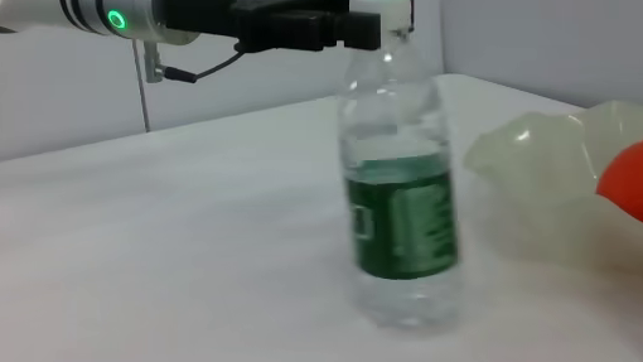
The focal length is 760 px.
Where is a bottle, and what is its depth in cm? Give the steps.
Pixel: (392, 133)
Edges: (341, 165), (448, 154)
Size in pixels = sqrt((448 - 341)**2 + (165 - 154)**2) = 108 px
Real size ~ 6.2 cm
Distance = focal length * real size / size in pixels = 760 * 6.2 / 108 = 43.6 cm
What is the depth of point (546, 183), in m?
0.569
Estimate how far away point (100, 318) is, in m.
0.474
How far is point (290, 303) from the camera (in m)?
0.463
